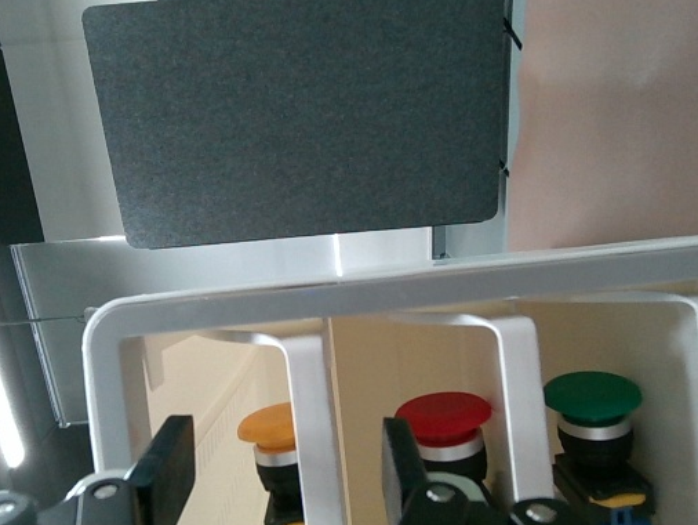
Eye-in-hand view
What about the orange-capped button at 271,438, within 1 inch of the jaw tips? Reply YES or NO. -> NO
